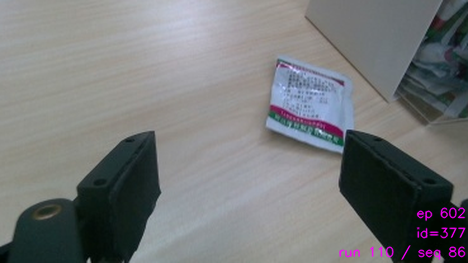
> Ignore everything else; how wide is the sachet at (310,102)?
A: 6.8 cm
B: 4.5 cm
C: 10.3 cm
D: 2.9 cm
A
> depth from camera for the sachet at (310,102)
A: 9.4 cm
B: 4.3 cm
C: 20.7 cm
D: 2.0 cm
C
